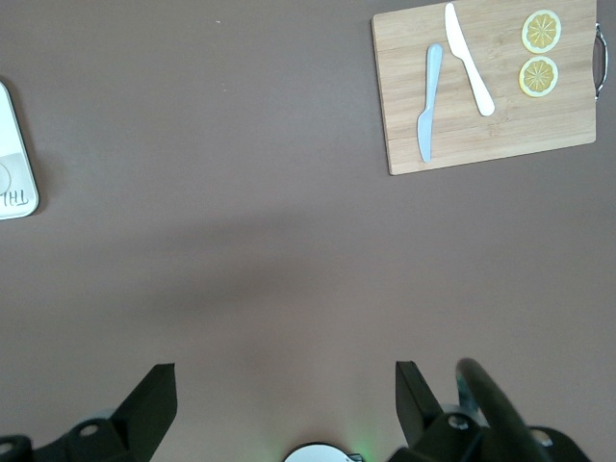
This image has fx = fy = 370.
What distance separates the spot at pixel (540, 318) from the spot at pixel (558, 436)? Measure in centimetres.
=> ~67.0 cm
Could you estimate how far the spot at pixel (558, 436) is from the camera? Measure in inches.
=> It's about 3.8 in away.
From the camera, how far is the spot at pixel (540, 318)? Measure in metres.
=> About 0.660 m.
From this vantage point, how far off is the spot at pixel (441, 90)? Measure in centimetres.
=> Roughly 57.1 cm from the viewpoint.
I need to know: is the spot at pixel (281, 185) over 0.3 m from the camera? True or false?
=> True.
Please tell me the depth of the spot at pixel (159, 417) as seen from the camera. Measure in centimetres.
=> Roughly 13.3 cm from the viewpoint.
